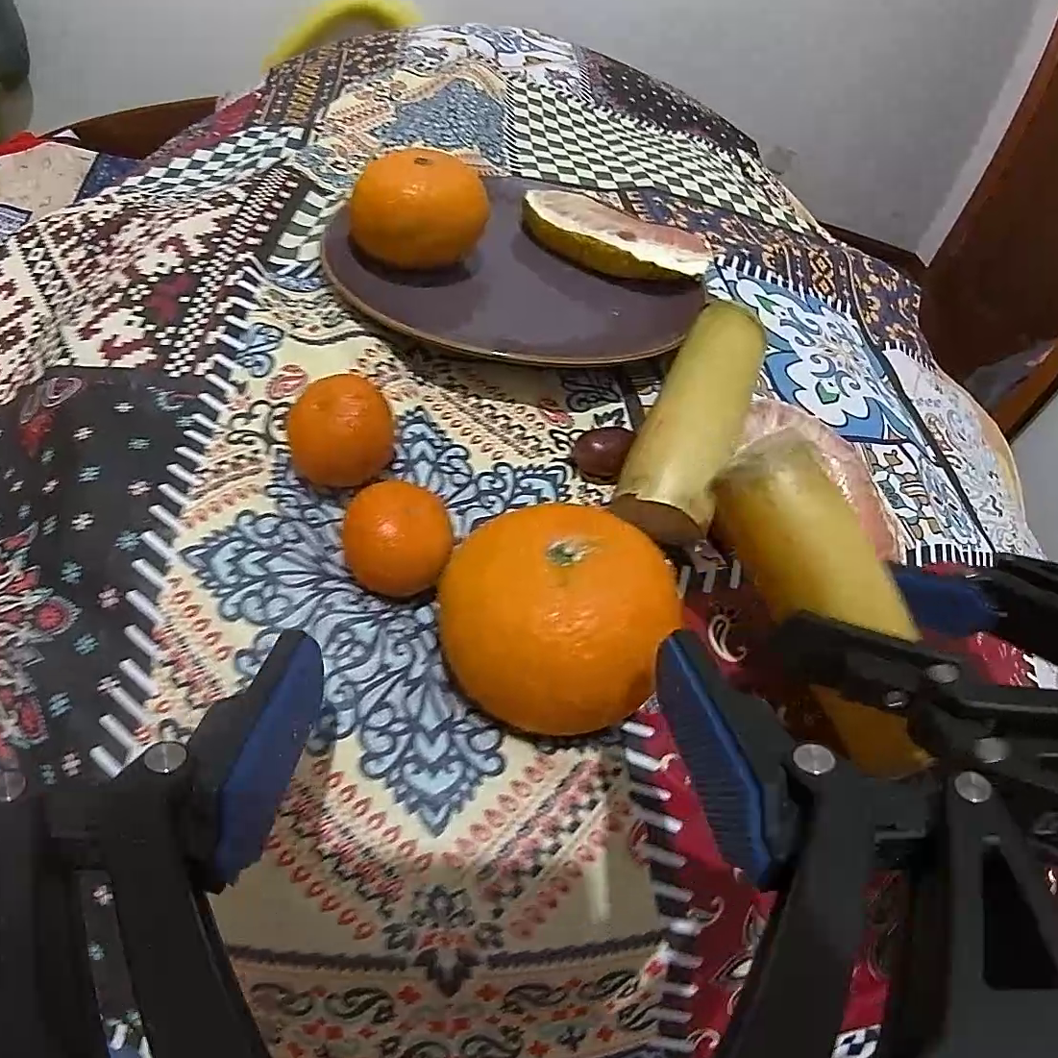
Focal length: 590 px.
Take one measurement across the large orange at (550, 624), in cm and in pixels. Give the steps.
Physical span: about 6.0 cm
Endpoints: (500, 720), (610, 513)
Span in the image = sqrt((610 - 500)^2 + (720 - 513)^2) = 234 px
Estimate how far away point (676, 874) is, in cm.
12.3
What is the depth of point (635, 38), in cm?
115.8
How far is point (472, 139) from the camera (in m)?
0.379
